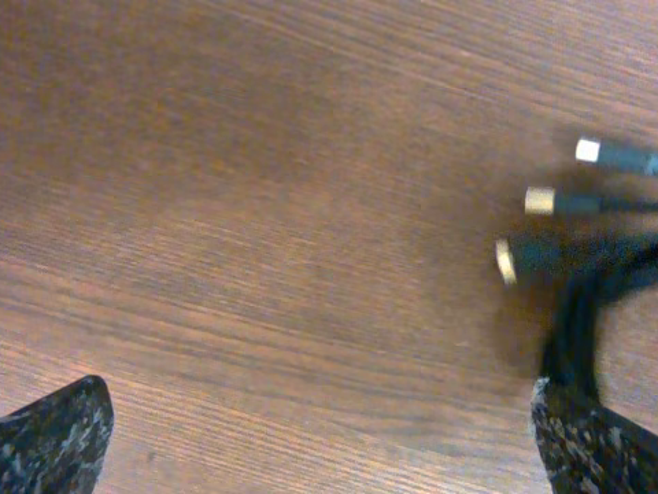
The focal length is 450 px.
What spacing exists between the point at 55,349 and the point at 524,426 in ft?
0.691

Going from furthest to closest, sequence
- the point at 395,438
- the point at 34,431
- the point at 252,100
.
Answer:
the point at 252,100 → the point at 395,438 → the point at 34,431

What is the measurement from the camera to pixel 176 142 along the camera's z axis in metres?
0.213

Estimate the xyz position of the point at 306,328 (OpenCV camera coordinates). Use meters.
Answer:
(-0.010, 0.037, 0.201)

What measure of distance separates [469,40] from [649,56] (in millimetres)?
98

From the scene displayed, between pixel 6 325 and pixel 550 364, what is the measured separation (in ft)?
0.803

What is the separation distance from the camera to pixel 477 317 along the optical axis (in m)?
0.205

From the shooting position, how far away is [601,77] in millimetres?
230

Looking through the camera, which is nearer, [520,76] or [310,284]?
[310,284]

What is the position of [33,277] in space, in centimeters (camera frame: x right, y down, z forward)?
(-13.2, 1.4, 19.9)

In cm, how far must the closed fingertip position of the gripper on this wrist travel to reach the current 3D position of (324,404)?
10.6

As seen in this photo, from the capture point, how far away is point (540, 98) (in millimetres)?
226

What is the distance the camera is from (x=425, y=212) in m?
0.213

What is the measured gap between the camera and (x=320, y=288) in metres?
0.204

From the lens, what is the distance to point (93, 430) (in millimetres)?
88

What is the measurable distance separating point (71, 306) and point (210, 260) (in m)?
0.064

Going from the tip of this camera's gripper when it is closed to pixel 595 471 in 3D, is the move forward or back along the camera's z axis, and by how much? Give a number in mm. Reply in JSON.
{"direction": "back", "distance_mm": 17}

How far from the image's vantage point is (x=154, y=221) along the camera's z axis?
8.10 inches

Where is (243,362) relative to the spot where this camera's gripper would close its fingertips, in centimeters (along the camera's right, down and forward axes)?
(-3.8, 1.7, 10.2)

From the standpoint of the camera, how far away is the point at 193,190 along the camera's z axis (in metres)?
0.209

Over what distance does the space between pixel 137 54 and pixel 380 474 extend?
0.747 feet

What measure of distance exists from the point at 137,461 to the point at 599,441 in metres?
0.180

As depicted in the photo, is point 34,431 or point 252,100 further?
point 252,100

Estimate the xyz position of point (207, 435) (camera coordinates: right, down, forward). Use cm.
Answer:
(-5.2, 8.1, 19.1)

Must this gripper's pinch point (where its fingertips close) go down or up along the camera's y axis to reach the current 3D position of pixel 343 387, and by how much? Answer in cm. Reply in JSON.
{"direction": "down", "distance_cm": 2.8}

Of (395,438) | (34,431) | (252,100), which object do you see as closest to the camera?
(34,431)
